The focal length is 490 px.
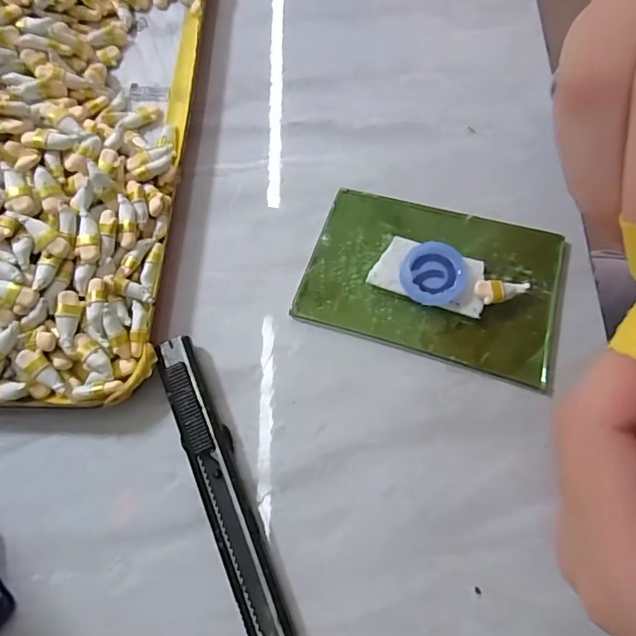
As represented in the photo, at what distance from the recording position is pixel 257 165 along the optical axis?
9.02 inches

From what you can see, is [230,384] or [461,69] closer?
[230,384]

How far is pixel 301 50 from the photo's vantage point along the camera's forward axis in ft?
0.810

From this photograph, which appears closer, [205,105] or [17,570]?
[17,570]

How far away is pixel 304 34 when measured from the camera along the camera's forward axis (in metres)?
0.253

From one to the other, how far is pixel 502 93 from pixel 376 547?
0.215 metres

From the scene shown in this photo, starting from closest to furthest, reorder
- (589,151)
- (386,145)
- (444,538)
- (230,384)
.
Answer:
(589,151)
(444,538)
(230,384)
(386,145)

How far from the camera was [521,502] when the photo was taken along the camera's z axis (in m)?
0.183

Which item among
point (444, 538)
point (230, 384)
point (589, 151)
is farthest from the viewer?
point (230, 384)

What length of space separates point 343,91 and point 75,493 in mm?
215

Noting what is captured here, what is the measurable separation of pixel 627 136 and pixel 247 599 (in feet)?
0.578

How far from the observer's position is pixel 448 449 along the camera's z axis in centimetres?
19.0

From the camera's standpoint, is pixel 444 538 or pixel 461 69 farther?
pixel 461 69

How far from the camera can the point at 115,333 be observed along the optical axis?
0.633 feet

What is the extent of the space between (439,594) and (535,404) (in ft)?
0.261

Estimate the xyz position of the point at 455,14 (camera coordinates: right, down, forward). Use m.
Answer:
(0.073, -0.162, 0.256)

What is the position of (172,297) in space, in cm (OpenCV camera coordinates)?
(-6.3, -0.9, 21.4)

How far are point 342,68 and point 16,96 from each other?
15.1cm

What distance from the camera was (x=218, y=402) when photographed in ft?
0.653

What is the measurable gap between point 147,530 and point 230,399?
56 millimetres

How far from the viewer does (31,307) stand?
0.190 m

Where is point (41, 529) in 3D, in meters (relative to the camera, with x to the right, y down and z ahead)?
(-0.103, 0.079, 0.186)

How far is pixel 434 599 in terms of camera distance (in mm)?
175
